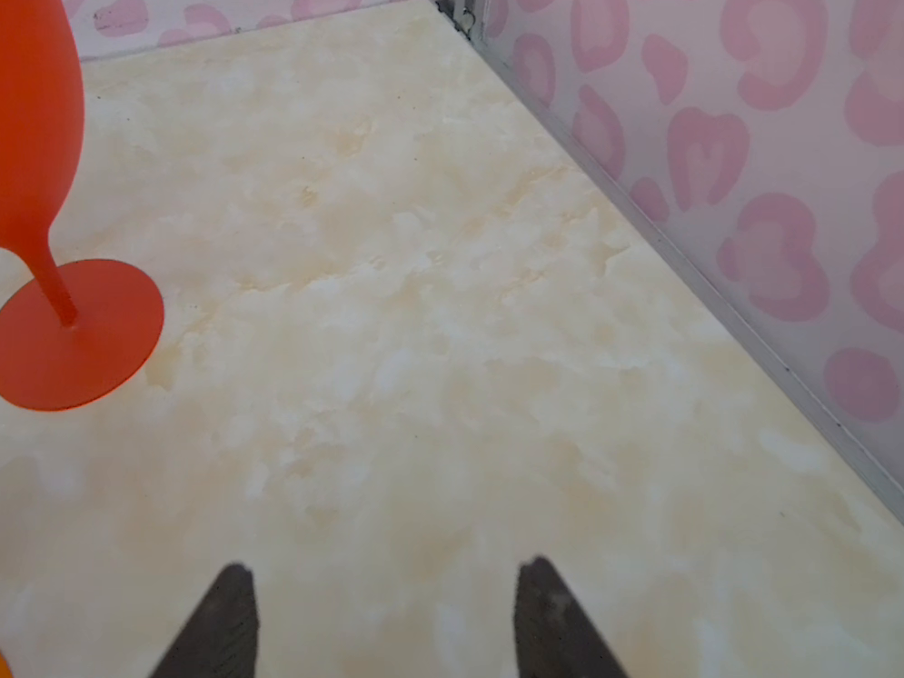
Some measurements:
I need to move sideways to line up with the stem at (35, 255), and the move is twelve centimetres left.
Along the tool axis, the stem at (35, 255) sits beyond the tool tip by fourteen centimetres.
